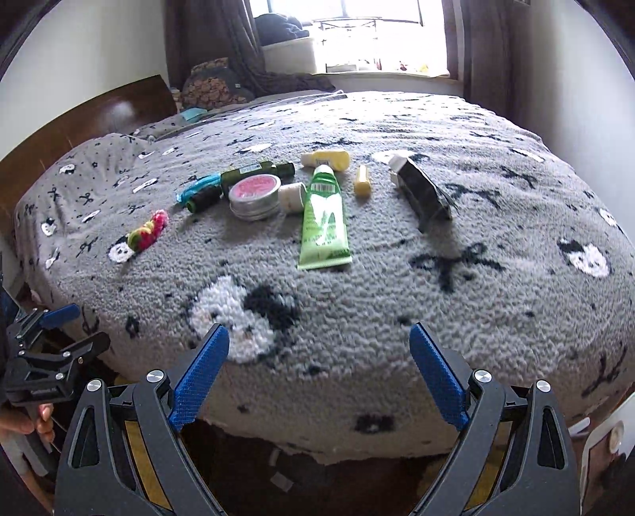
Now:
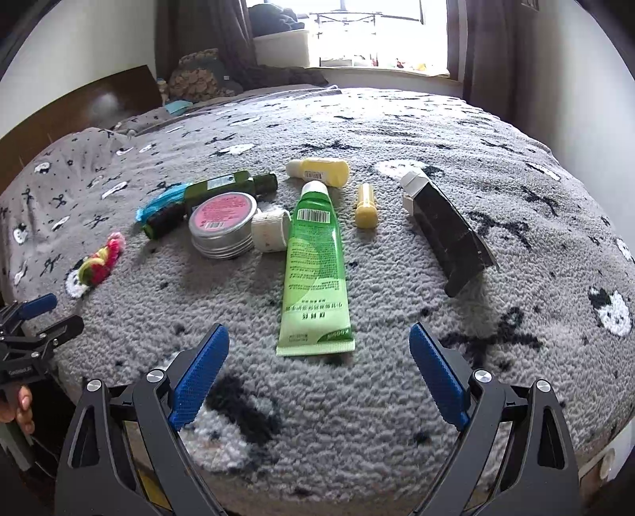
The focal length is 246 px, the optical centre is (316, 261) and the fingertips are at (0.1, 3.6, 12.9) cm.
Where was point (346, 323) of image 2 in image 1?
[345, 246]
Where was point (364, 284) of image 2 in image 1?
[359, 228]
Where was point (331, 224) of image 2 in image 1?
[336, 193]
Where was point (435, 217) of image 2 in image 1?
[411, 183]
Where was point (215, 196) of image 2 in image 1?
[247, 177]
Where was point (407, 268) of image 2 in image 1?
[391, 218]
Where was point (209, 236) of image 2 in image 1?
[246, 202]
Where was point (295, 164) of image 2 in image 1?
[307, 156]
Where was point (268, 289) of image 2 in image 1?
[291, 234]
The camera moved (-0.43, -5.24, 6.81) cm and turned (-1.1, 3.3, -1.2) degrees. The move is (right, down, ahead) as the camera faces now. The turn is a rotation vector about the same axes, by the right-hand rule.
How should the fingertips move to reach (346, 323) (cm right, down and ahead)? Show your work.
Match in image 1: (345, 246)
Lens distortion: small
With the camera's turn undone = (345, 246) rotated by (1.1, -3.3, 1.2) degrees = (331, 242)
Disparity in y = 242 - 323 = -81 px
Pixels from centre = 242 - 261 = -19 px
Depth = (focal length * move down - pixels from centre * move ahead) / disparity = (246 * (-5.24) - (-19) * 6.81) / (-81) = (-1289.04 - (-129.39)) / (-81) = -1159.65 / (-81) = 14.3 cm
Right of the camera = (x - centre x) * depth / focal length = (346 - 316) * 14.3 / 246 = 1.7 cm
Down from the camera = (y - centre y) * depth / focal length = (323 - 261) * 14.3 / 246 = 3.6 cm
From the fingertips = (right, down, depth) - fingertips = (1.7, 3.6, 14.3) - (0.1, 3.6, 12.9) = (1.6, 0.0, 1.4) cm
Would closing now pinch that exact spot? maybe
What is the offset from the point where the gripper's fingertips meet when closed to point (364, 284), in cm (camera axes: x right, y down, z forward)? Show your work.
Match in image 1: (359, 228)
Lens distortion: small
With the camera's turn undone = (359, 228) rotated by (1.1, -3.3, 1.2) degrees = (345, 224)
Disparity in y = 224 - 284 = -60 px
Pixels from centre = 224 - 261 = -37 px
Depth = (focal length * move down - pixels from centre * move ahead) / disparity = (246 * (-5.24) - (-37) * 6.81) / (-60) = (-1289.04 - (-251.97)) / (-60) = -1037.07 / (-60) = 17.3 cm
Right of the camera = (x - centre x) * depth / focal length = (364 - 316) * 17.3 / 246 = 3.4 cm
Down from the camera = (y - centre y) * depth / focal length = (284 - 261) * 17.3 / 246 = 1.6 cm
From the fingertips = (right, down, depth) - fingertips = (3.4, 1.6, 17.3) - (0.1, 3.6, 12.9) = (3.3, -2.0, 4.4) cm
Would closing now pinch that exact spot? no
